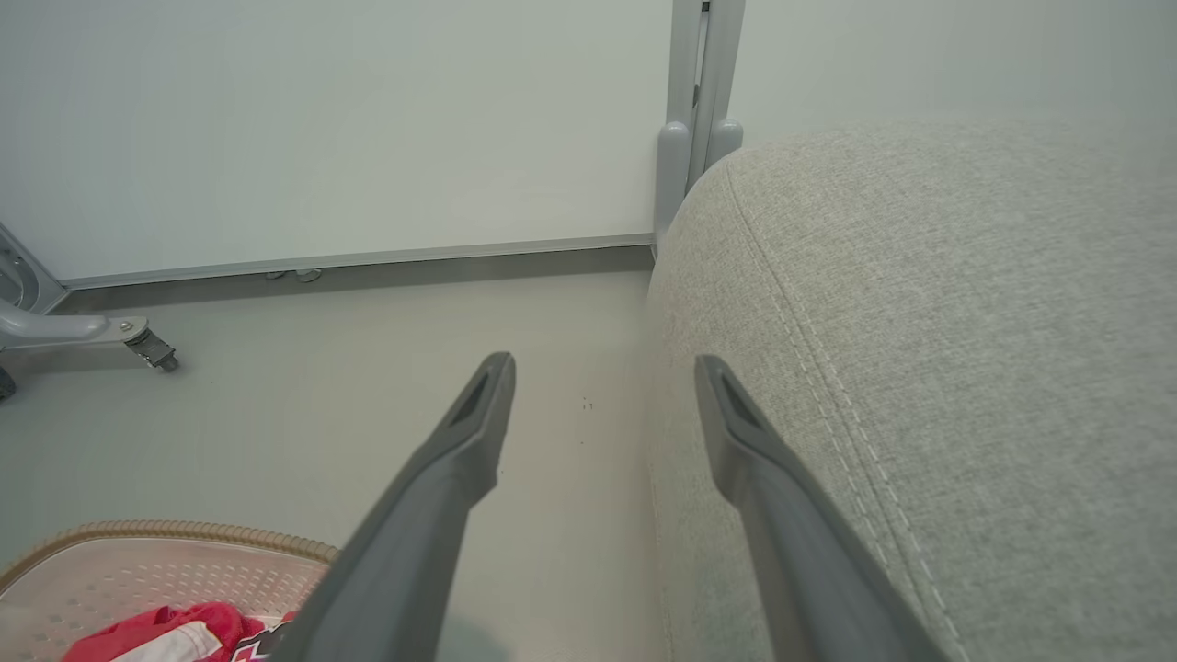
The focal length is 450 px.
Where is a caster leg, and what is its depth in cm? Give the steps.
Position in the image: (157, 352)
Edge pixels: (136, 336), (176, 368)
Size in the image = √((176 - 136)² + (368 - 336)²) = 51 px
Actual size ≈ 6.3 cm
Depth = focal length · actual size / size in the image = 450 · 6.3 / 51 = 55.6 cm
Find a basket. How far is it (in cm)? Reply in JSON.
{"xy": [116, 568], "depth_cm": 32.0}
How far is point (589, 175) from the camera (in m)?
0.604
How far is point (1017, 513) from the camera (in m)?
0.107
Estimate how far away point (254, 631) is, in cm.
36.7
